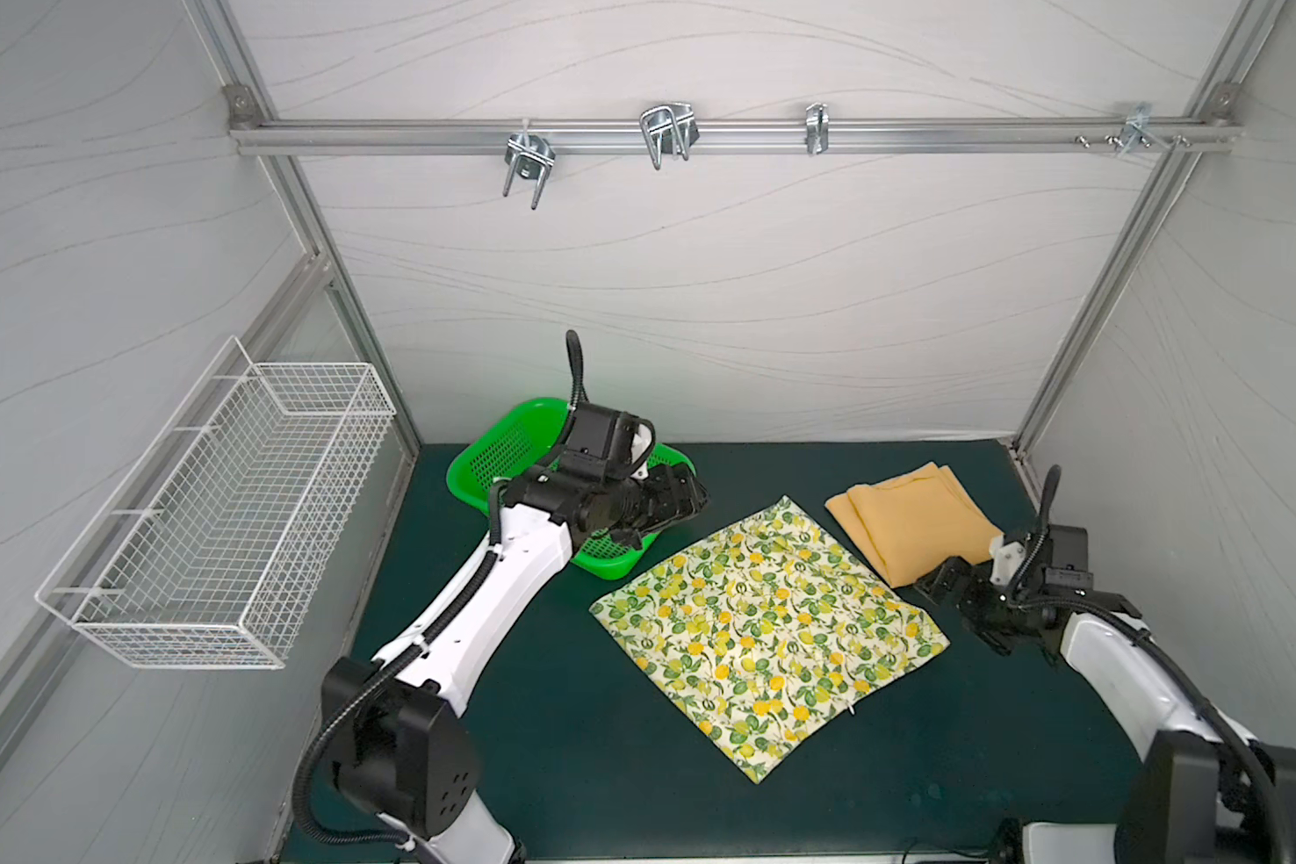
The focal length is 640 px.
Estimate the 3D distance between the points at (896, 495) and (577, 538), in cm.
72.5
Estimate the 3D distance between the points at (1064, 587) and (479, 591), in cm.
56.3
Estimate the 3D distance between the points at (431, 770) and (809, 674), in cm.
61.1
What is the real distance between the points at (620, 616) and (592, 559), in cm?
10.2
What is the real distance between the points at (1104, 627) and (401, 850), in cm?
63.2
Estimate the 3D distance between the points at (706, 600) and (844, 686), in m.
0.244
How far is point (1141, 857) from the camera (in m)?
0.466
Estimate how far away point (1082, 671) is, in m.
0.604
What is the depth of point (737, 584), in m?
1.034
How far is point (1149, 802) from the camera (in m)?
0.461
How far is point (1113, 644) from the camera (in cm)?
57.0
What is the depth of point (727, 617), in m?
0.994
